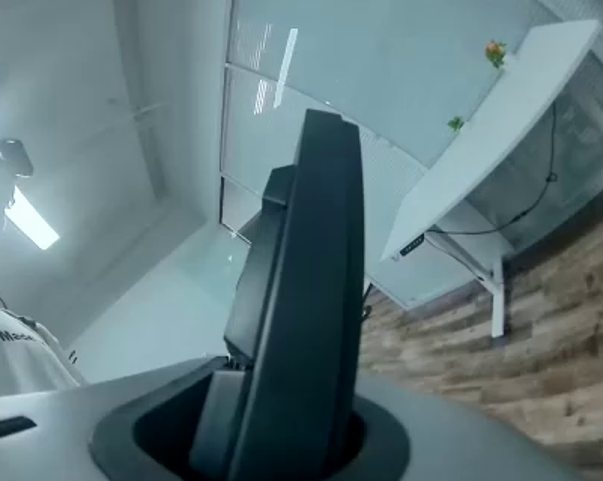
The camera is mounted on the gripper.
sensor-to-surface at (x=253, y=42) distance (m) = 1.19
the surface at (x=220, y=334) z-depth (m) = 2.26
nearer of the surface at (x=128, y=212) and the computer monitor near (x=303, y=305) = computer monitor near (x=303, y=305)
the surface at (x=301, y=334) distance to camera (m) = 0.06
